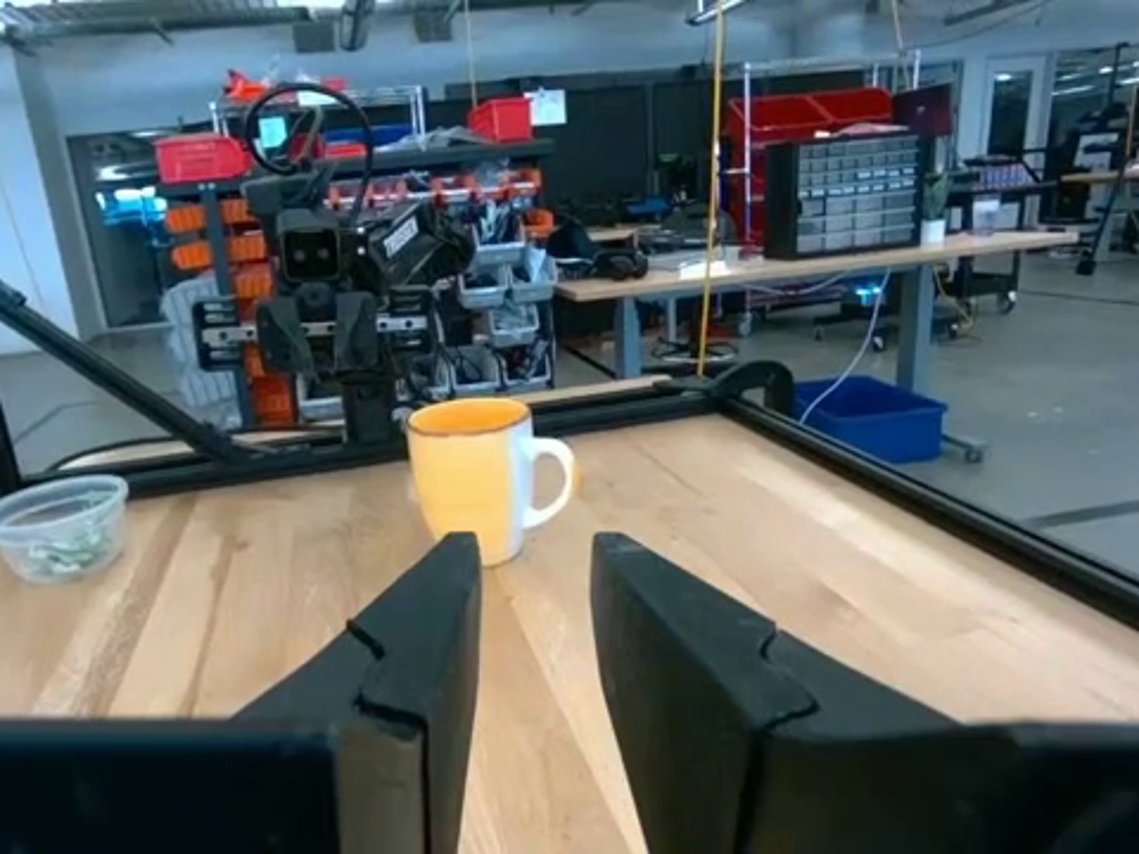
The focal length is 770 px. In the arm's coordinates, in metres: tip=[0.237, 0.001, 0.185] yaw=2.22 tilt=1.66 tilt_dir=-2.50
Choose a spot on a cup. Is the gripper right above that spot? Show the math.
Cup: at (478, 475)
Spot straight below the gripper: below the picture
Offset right in the picture: about -0.012 m
Offset up in the picture: about 0.376 m
Picture right, in the arm's axes = (cos(yaw), sin(yaw)) = (cos(2.22), sin(2.22)) = (-0.605, 0.797)
Picture up, in the arm's axes = (-sin(yaw), cos(yaw)) = (-0.797, -0.605)
Move = offset right * picture right + offset up * picture up = -0.012 * (-0.605, 0.797) + 0.376 * (-0.797, -0.605) = (-0.292, -0.237) m
Target = tip + move = (0.237, 0.001) + (-0.292, -0.237) = (-0.055, -0.236) m
Length of the move = sqrt((-0.292)^2 + (-0.237)^2) = 0.376 m
Lined up (within 0.02 m)? 0.376 >= 0.02, so no
